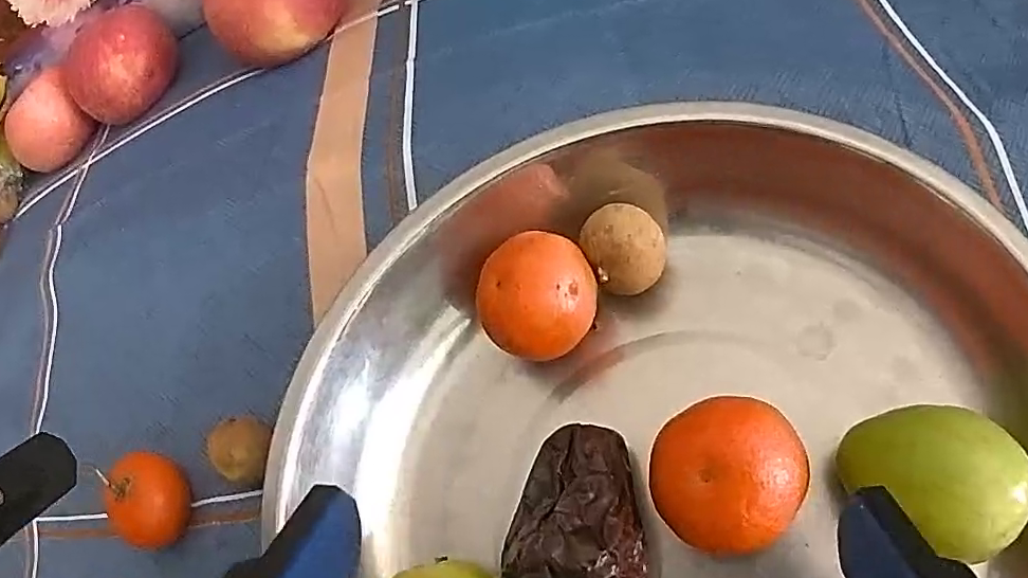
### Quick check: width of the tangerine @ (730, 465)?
around 3.7 cm

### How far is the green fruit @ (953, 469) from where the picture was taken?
around 13.0 cm

